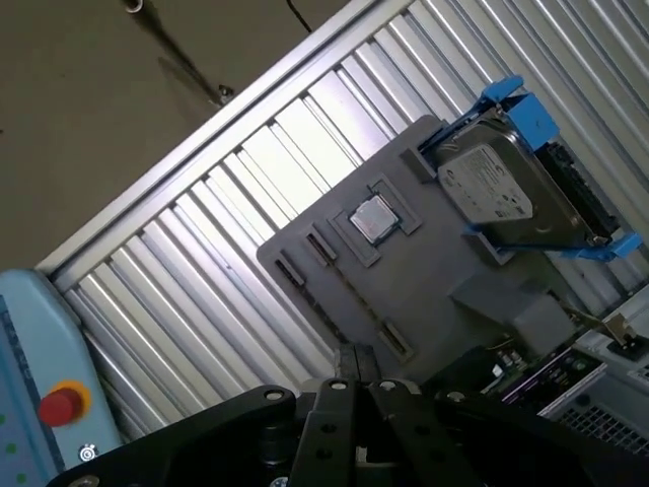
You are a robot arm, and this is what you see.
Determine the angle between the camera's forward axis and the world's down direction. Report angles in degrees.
3
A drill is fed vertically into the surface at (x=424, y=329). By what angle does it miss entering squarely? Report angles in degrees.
1
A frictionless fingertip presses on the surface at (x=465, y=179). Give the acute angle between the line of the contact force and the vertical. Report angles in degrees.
88
